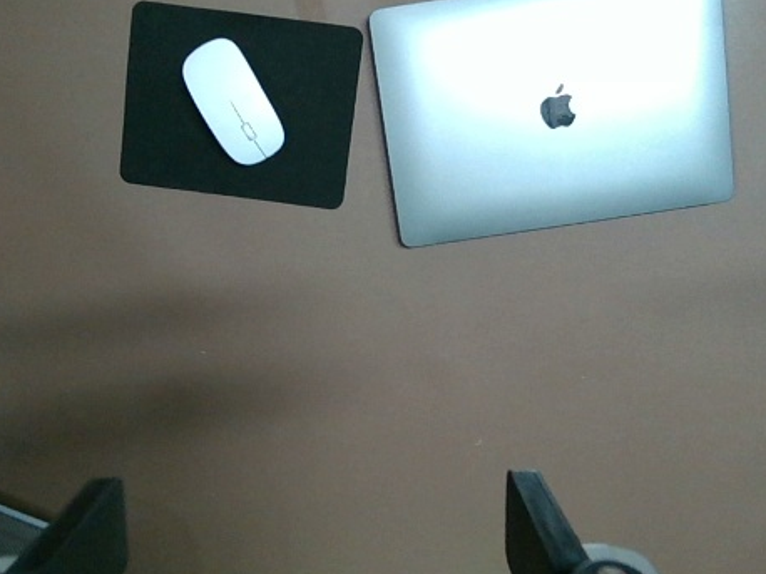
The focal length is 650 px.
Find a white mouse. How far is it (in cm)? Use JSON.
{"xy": [233, 102], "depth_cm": 56.4}
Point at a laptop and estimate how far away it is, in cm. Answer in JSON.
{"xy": [556, 102], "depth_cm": 57.1}
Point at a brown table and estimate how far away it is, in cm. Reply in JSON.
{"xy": [321, 370], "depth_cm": 61.9}
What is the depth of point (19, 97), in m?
0.587
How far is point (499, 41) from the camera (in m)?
0.565
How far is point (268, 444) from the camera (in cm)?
63.1
